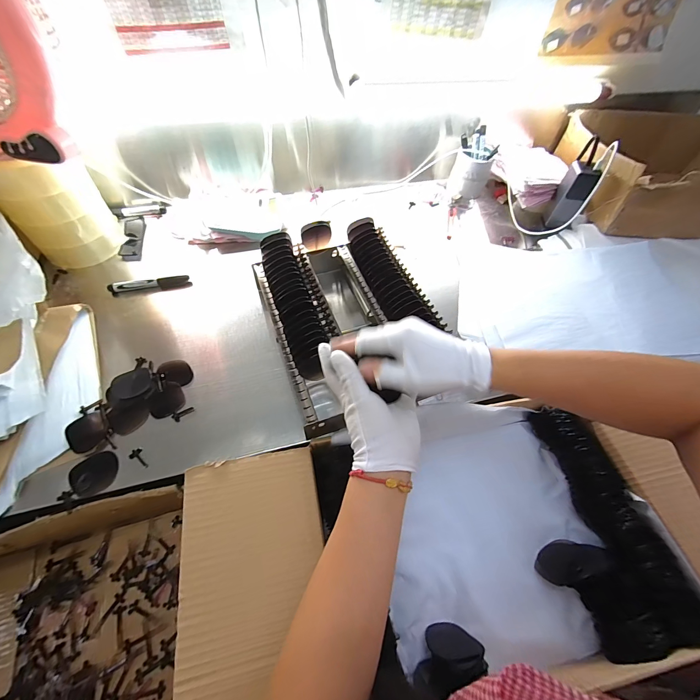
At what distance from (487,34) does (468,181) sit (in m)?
0.26

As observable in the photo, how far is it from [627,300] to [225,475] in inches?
29.42

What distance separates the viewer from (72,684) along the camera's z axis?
0.39 meters

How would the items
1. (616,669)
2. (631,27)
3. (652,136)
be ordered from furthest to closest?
(652,136) > (631,27) > (616,669)

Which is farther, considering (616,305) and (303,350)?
(616,305)

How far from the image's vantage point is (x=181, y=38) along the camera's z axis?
51.5 centimetres

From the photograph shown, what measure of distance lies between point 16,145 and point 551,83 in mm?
1093

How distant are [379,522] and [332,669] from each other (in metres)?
0.10

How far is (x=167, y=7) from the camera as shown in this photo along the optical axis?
0.49 metres

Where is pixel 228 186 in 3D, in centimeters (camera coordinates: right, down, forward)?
(-28.1, -37.8, 73.8)

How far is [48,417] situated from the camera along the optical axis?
1.404 ft

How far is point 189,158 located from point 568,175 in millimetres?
825

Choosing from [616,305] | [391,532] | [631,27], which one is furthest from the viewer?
[631,27]

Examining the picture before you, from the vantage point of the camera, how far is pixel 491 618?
1.213 feet

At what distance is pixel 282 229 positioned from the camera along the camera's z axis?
2.195ft

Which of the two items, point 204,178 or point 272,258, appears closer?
point 272,258

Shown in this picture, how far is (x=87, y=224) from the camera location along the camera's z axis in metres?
0.58

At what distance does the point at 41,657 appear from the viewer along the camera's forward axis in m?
0.40

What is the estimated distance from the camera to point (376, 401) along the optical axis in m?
0.31

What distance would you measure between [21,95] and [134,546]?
625 mm

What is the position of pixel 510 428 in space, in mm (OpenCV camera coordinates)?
(241, 118, 479)

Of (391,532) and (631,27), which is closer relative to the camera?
(391,532)

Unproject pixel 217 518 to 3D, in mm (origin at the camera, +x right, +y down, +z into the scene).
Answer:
(-143, 181, 343)
